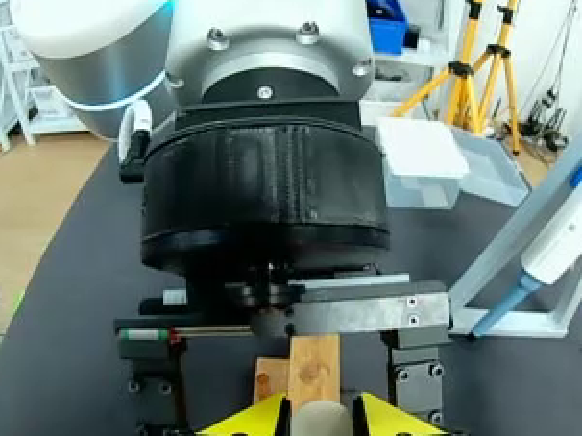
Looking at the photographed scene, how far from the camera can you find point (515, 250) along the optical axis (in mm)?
296

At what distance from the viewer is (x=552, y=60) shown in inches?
77.23

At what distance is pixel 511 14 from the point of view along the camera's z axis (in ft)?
4.835

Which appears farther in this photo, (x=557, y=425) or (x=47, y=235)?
(x=47, y=235)

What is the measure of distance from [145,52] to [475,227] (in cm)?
44.2

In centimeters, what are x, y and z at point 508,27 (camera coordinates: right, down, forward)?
(97.0, -90.3, 152.7)

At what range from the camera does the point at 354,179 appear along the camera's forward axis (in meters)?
0.091

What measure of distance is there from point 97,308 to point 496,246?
0.405 metres

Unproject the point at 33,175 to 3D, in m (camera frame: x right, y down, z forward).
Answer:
(-1.407, -0.255, 1.884)

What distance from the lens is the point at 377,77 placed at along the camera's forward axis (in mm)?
2055

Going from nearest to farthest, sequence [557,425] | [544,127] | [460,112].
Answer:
[557,425]
[460,112]
[544,127]

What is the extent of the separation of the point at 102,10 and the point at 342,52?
128mm

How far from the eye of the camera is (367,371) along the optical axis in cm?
35.3

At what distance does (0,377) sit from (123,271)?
0.196 meters

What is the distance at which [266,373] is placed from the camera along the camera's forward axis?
0.339 metres

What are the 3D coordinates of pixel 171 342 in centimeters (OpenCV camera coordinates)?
(-4.8, 4.8, 15.0)

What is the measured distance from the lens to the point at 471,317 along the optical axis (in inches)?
14.80

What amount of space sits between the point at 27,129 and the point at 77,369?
232.6 centimetres

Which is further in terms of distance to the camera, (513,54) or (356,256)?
(513,54)

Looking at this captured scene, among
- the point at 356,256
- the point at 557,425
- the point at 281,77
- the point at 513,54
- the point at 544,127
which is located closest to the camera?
the point at 356,256

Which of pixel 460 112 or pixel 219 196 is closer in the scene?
pixel 219 196

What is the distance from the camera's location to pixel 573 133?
228.0 centimetres

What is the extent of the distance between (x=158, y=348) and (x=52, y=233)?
174.5cm
